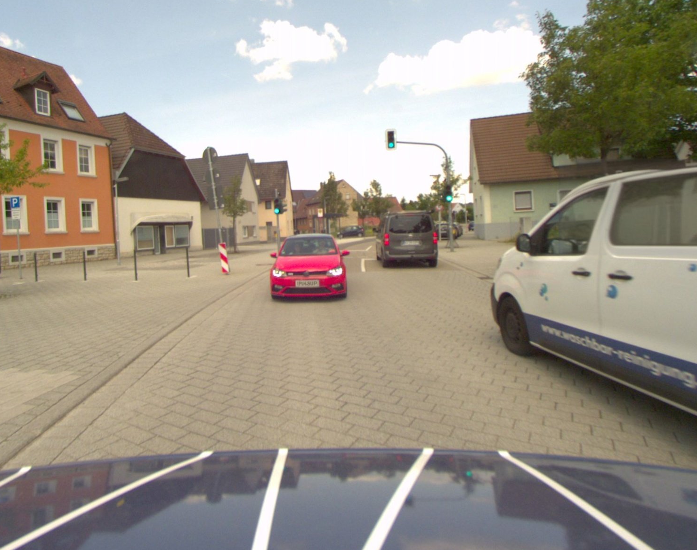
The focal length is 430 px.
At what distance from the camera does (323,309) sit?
8894mm

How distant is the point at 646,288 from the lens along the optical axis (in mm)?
3414

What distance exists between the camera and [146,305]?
30.3 ft

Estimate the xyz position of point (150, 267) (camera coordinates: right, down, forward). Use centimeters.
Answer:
(-921, -34, 1873)

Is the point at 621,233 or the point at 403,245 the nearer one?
the point at 621,233

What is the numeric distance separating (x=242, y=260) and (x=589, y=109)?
16.0 metres

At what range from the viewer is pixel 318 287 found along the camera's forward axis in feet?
31.1

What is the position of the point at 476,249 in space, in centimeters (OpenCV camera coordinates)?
(674, -150, 2480)

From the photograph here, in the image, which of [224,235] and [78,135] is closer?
[78,135]

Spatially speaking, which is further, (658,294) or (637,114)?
(637,114)

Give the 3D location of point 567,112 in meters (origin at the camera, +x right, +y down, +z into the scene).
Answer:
(4.67, -3.60, 9.93)

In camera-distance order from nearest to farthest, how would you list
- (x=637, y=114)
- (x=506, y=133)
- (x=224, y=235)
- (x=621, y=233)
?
1. (x=621, y=233)
2. (x=637, y=114)
3. (x=506, y=133)
4. (x=224, y=235)

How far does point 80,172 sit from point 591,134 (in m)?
24.4

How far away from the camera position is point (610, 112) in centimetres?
871

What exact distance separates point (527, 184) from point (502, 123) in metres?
6.31

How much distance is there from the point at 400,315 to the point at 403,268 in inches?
306

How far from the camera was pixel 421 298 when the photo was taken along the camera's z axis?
33.1 feet

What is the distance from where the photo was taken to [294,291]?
28.8 ft

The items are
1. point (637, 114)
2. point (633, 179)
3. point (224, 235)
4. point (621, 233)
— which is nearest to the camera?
point (621, 233)

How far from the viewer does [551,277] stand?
4.51 m

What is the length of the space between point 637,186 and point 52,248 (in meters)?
36.8

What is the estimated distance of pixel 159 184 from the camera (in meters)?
28.4

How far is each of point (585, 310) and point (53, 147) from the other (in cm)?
2619
